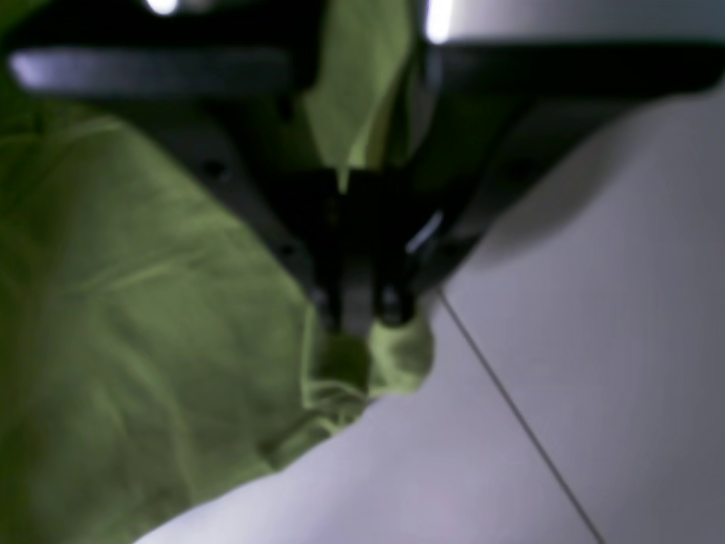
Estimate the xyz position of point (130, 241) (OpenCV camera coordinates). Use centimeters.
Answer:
(-10.4, -1.4, 18.1)

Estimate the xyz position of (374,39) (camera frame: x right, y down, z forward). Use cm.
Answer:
(0.4, -8.3, 14.2)

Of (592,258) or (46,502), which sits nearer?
(592,258)

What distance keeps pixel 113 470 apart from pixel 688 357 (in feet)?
0.786

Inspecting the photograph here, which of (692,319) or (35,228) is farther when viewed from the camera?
(35,228)

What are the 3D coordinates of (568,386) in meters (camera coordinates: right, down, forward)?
(0.075, 0.042, 0.144)

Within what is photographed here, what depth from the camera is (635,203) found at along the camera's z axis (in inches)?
5.20

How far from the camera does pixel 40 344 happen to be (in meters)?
0.194

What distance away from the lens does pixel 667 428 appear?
136 millimetres

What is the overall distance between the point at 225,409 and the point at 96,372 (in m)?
0.065

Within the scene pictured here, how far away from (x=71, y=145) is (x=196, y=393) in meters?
0.121

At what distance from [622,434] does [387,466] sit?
89 millimetres

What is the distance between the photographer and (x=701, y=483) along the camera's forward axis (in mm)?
134

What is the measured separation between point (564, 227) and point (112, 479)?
22.6cm

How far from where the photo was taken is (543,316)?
14.4 cm

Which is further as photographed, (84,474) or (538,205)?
(84,474)

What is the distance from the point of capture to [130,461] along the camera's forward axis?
0.191 metres

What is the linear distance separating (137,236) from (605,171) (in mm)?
189

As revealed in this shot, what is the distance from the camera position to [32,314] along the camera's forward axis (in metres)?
0.193

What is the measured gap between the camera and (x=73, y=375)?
0.193 m

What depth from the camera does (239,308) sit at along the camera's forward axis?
0.567ft
